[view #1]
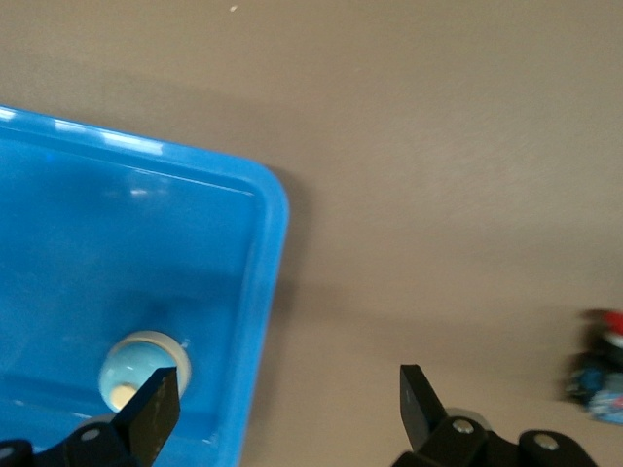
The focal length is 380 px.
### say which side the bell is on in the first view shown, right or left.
left

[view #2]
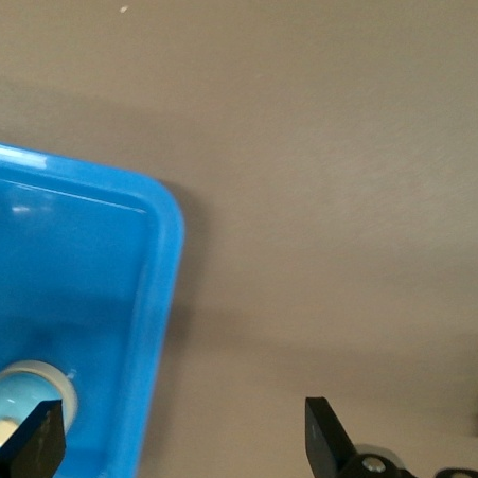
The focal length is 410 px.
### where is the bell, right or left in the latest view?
left

